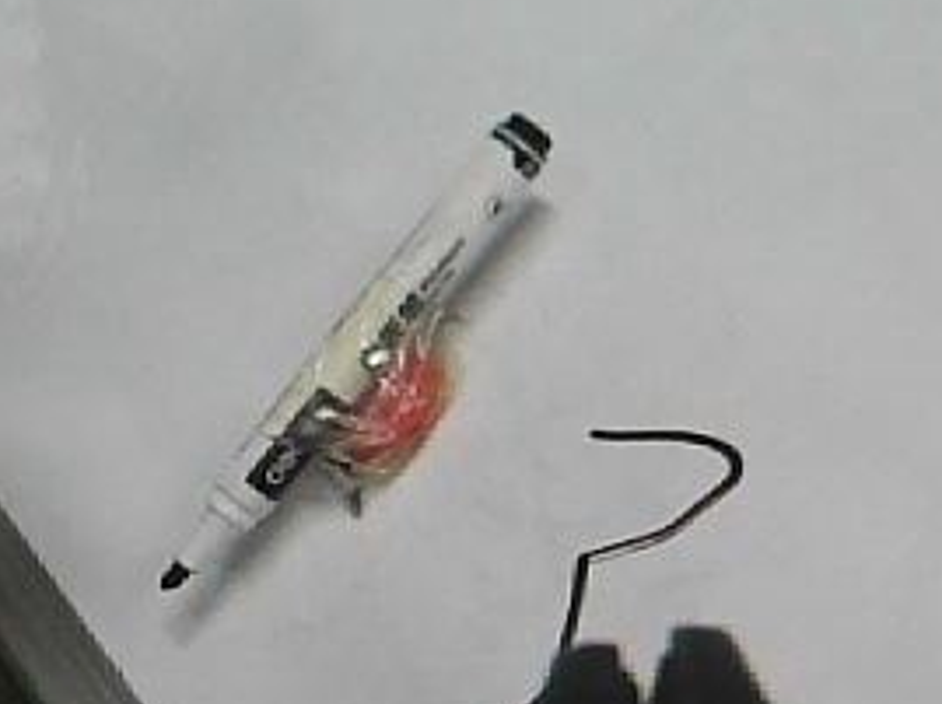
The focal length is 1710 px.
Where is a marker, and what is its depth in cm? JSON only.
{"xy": [446, 246], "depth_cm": 40.4}
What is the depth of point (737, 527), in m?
0.357
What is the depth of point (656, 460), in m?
0.374
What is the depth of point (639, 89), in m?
0.439
